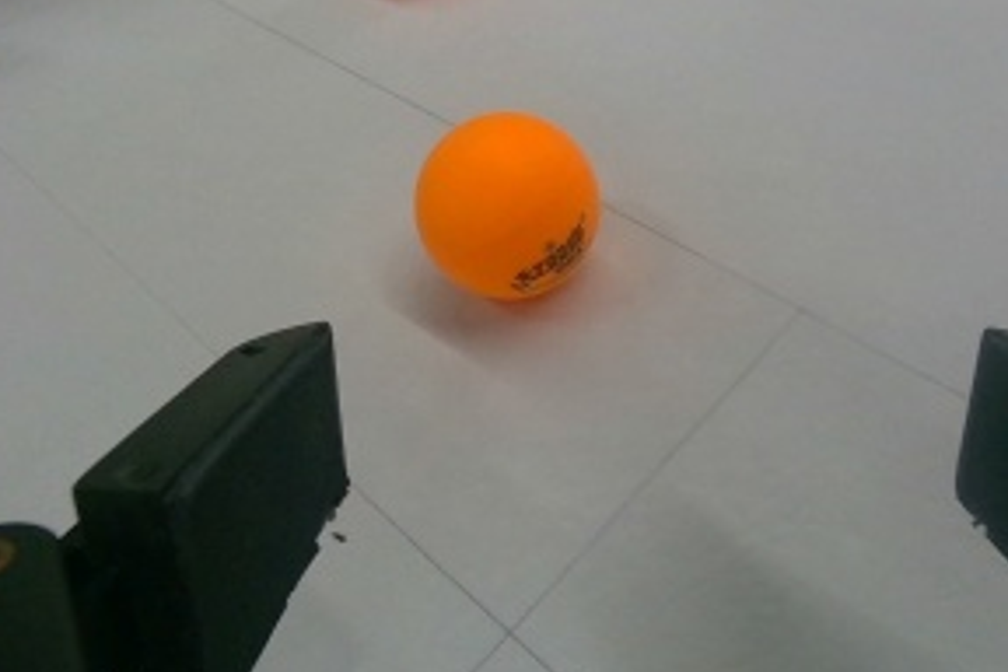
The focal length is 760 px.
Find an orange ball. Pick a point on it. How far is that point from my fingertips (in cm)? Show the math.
Where the fingertips would meet: at (639, 372), depth ≈ 11.2 cm
Orange ball: at (505, 183), depth ≈ 15.1 cm
Forward = object depth - fingertip depth = 15.1 - 11.2 = 3.9 cm
Right of the fingertips ≈ -2.3 cm
Down from the fingertips ≈ -3.5 cm
Straight-line distance = √(forward² + right² + down²) = √(3.9² + (-2.3)² + (-3.5)²) = 5.7 cm
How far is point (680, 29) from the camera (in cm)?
24.7
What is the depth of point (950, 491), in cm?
14.1
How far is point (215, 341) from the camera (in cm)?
17.6
